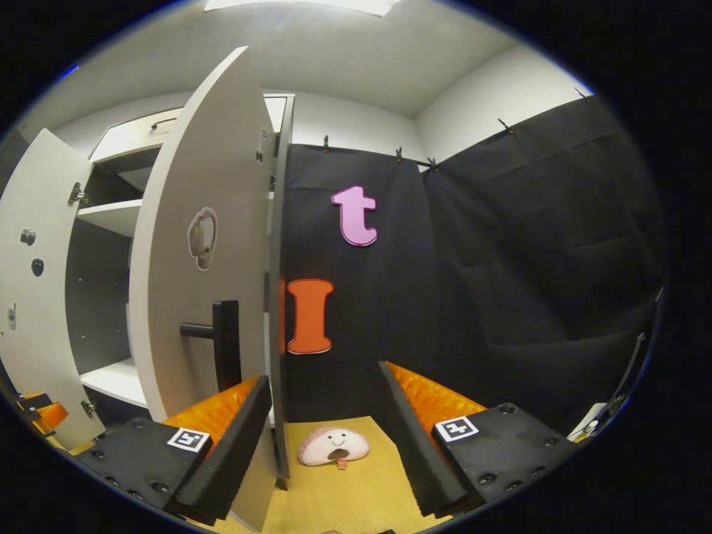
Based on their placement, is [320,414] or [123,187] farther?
[320,414]

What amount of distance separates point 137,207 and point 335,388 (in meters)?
0.905

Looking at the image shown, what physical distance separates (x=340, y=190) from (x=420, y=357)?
86.5 centimetres

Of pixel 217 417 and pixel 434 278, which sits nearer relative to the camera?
pixel 217 417

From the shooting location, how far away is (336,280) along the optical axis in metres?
0.879

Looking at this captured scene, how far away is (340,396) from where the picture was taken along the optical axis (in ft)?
2.584

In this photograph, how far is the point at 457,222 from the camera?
950mm

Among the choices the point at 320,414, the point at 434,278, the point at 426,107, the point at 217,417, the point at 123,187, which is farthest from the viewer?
the point at 426,107

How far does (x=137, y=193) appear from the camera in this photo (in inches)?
18.26

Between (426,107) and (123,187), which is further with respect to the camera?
(426,107)

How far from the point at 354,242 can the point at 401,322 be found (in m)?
0.403

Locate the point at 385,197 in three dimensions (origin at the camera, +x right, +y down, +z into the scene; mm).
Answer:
(140, -351, 1018)

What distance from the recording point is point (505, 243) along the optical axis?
75.4cm

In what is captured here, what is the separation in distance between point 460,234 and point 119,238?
125.9 centimetres

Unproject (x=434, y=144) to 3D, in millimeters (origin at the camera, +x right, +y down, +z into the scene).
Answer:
(723, -1180, 1707)

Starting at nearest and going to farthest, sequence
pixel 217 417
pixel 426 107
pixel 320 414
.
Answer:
pixel 217 417, pixel 320 414, pixel 426 107

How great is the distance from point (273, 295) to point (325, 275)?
21.03 inches

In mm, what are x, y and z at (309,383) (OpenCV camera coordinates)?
(-157, 498, 774)

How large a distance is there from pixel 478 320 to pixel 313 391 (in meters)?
0.699

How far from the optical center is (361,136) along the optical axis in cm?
166.4

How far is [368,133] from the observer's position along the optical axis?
5.552ft

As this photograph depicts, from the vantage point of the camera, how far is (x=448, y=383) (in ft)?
2.729

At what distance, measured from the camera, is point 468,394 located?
0.741 m
